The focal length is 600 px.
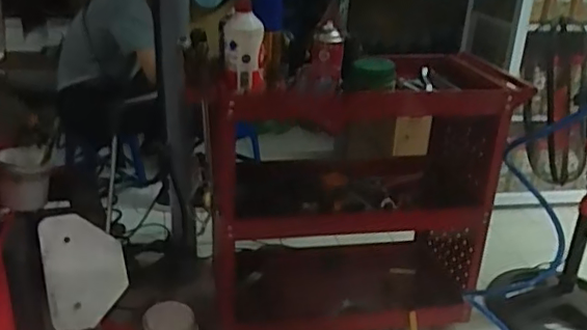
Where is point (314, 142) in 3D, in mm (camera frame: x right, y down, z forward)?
(94, -101, 2759)

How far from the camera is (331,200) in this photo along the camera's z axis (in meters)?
1.407

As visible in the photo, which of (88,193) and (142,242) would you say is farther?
(142,242)

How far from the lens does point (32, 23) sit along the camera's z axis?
2.400 m

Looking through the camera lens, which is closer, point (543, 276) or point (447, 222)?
point (447, 222)

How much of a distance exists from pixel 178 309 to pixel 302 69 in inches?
25.29

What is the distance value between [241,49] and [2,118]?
48.4cm

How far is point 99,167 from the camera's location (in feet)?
5.571

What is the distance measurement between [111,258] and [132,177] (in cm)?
93.6

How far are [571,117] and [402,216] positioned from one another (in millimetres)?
463

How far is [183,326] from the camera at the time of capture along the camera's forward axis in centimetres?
139.6

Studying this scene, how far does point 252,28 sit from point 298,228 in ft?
1.492

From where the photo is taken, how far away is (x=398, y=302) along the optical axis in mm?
1690

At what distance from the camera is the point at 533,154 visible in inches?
79.57

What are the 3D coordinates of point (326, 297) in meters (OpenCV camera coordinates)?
(0.095, 0.380, 1.714)

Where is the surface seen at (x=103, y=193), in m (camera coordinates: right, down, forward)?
(-0.476, 0.072, 1.493)

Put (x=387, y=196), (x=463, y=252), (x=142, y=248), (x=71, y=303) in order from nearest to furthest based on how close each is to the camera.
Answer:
1. (x=71, y=303)
2. (x=387, y=196)
3. (x=463, y=252)
4. (x=142, y=248)

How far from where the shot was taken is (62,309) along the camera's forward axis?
1.146m

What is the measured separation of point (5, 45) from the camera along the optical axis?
220.9 centimetres

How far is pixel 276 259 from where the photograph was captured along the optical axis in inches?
70.13

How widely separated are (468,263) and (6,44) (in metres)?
1.774

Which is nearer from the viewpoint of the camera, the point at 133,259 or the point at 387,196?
the point at 387,196

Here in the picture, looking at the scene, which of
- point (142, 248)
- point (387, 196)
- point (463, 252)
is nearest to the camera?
point (387, 196)
